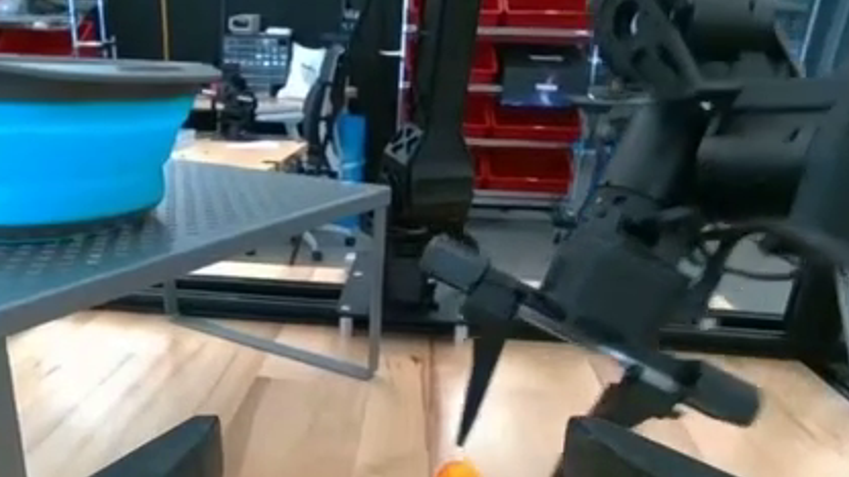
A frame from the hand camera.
The distance from the gripper fingertips to the blue bowl seen at (17, 145) is what? Roughly is fine. Answer in a sentence.
Answer: The straight-line distance between the gripper tips and the blue bowl seen at (17, 145) is 245 millimetres.
